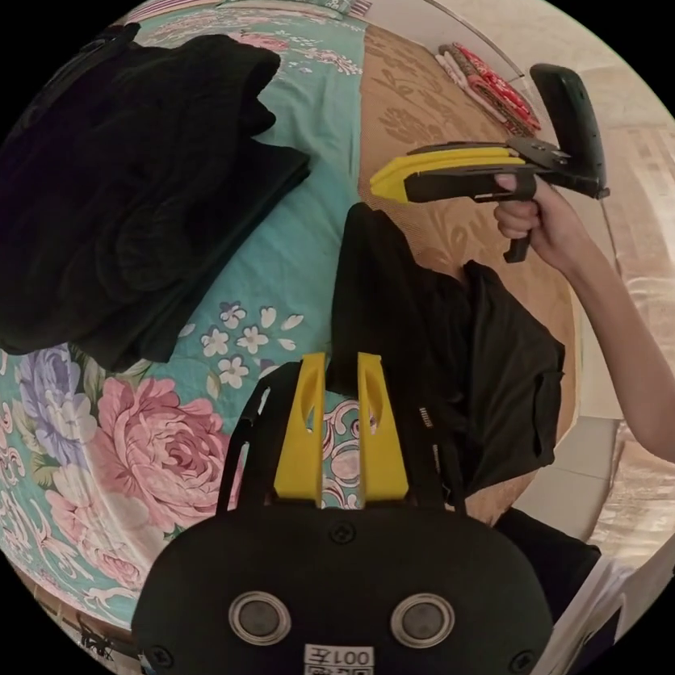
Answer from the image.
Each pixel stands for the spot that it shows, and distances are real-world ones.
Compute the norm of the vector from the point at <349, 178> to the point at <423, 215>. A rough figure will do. 141 millimeters
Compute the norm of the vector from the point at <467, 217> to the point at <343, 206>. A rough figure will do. 313 millimeters
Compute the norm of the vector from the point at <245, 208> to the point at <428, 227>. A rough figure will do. 289 millimeters
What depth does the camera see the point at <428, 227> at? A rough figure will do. 340 millimeters
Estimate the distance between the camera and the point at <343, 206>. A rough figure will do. 271 millimeters
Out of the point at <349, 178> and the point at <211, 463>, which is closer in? The point at <211, 463>
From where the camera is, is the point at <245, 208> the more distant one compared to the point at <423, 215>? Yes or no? No
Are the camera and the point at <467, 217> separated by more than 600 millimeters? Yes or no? No
